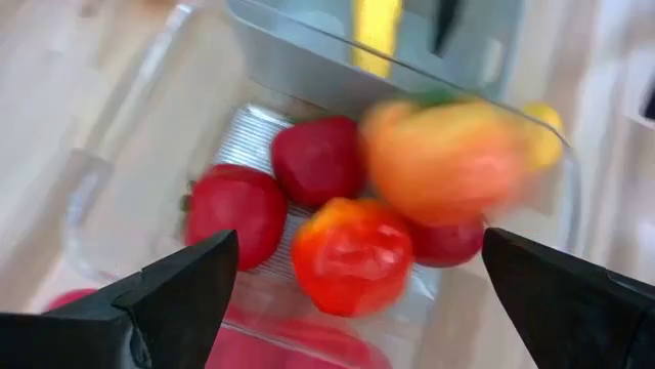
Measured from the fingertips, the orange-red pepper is 7.4 cm away.
